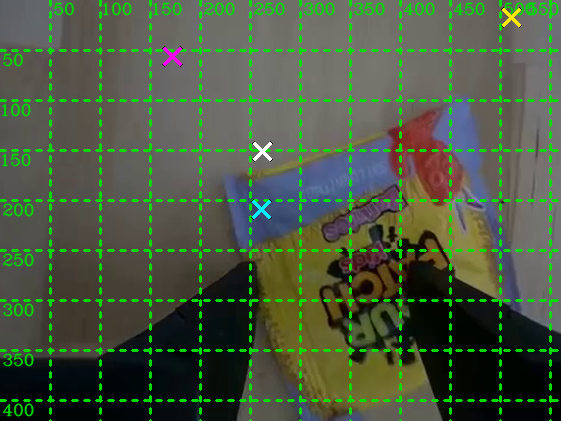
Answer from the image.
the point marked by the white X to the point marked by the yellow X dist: 9.5 centimeters
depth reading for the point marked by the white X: 11.0 centimeters
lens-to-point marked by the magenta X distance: 10.6 centimeters
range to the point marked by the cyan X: 10.8 centimeters
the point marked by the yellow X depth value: 12.3 centimeters
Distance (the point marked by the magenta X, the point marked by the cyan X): 4.9 centimeters
